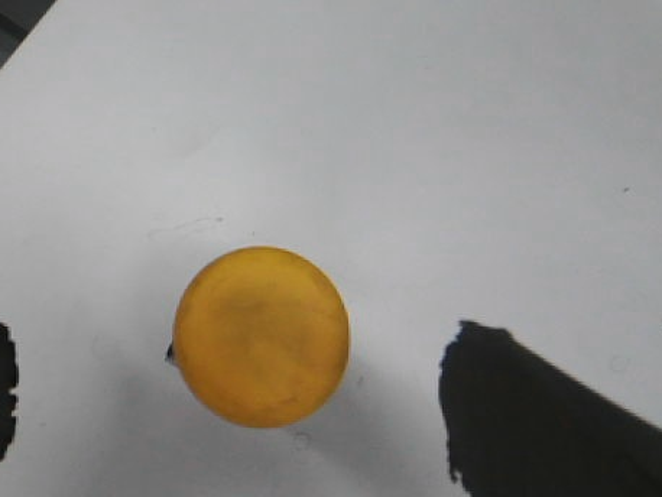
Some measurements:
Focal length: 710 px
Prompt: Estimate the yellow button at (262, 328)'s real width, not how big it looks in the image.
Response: 0.038 m.

